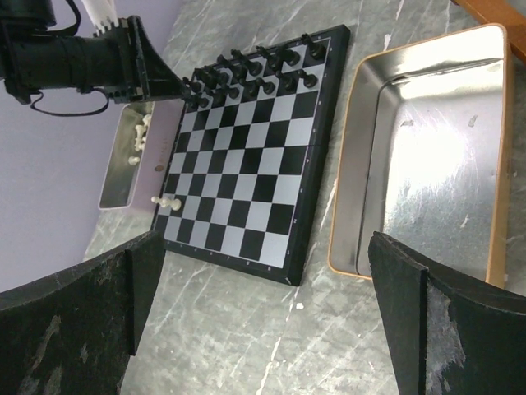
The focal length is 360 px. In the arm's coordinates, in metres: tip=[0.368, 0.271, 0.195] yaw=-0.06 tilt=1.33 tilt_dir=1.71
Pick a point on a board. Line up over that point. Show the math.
Board: at (245, 170)
Where the gripper would land: (418, 288)
Offset right in the picture ~ -0.177 m
Offset up in the picture ~ 0.150 m
Picture right, in the arm's axes = (cos(yaw), sin(yaw)) = (cos(-0.06), sin(-0.06)) = (0.998, -0.060)
Picture up, in the arm's axes = (-sin(yaw), cos(yaw)) = (0.060, 0.998)
Move = offset right * picture right + offset up * picture up = -0.177 * (0.998, -0.060) + 0.150 * (0.060, 0.998) = (-0.168, 0.160) m
New position = tip + move = (0.368, 0.271) + (-0.168, 0.160) = (0.200, 0.431) m
Length of the move = sqrt((-0.168)**2 + 0.160**2) = 0.232 m
Lined up already (within 0.02 m)? 0.232 >= 0.02, so no
